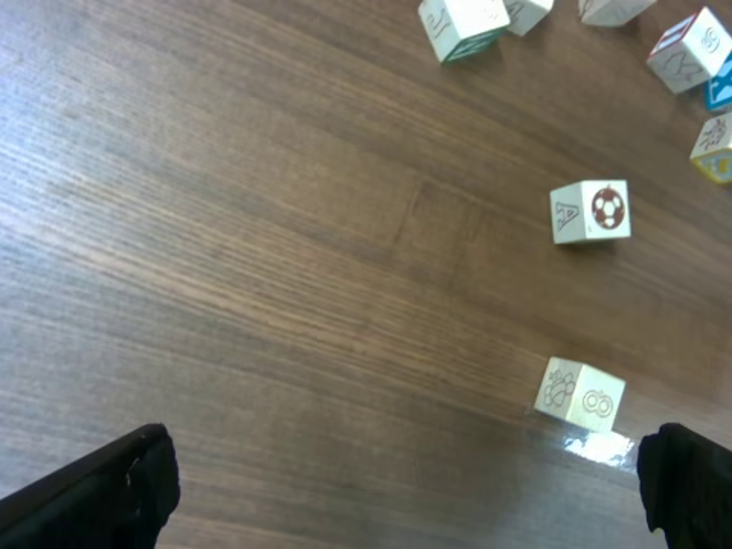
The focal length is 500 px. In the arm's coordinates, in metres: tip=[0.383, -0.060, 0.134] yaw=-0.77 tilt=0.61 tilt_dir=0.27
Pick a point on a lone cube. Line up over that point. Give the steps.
Lone cube: at (583, 392)
Where the gripper would land: (311, 363)
Error right in the picture ≈ 0.131 m
Error up in the picture ≈ -0.016 m
Picture right, in the arm's axes = (cos(yaw), sin(yaw)) = (cos(-0.77), sin(-0.77)) = (0.718, -0.696)
Picture up, in the arm's axes = (-sin(yaw), cos(yaw)) = (0.696, 0.718)
Move = error right × picture right + error up × picture up = 0.131 × (0.718, -0.696) + (-0.016) × (0.696, 0.718) = (0.083, -0.103) m
New position = tip + move = (0.383, -0.060) + (0.083, -0.103) = (0.466, -0.163) m
Length of the move = √(0.083² + (-0.103)²) = 0.132 m
Lined up already (within 0.02 m)? 0.132 ≥ 0.02, so no
